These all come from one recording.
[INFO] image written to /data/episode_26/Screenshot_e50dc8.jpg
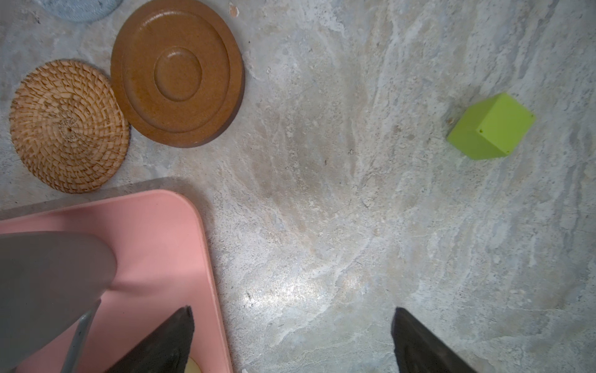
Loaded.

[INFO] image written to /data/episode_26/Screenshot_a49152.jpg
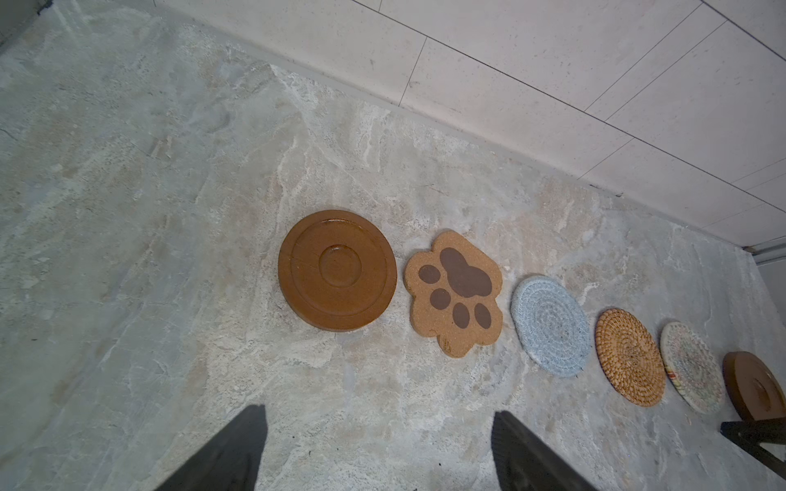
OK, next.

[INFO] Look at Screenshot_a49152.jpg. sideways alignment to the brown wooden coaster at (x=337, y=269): left by 42 millimeters
